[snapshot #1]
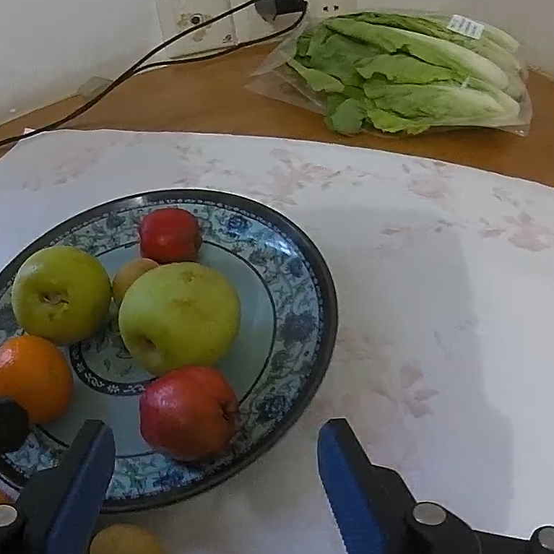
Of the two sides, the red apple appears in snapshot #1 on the left.
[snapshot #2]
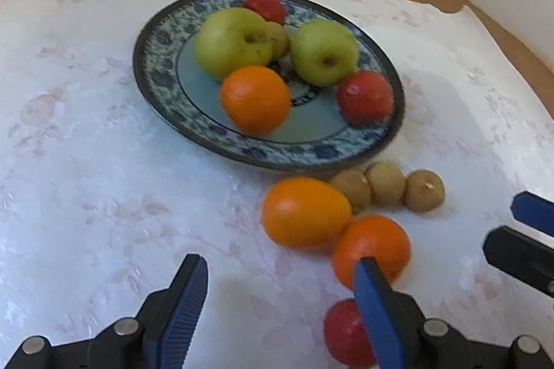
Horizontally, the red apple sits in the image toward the right.
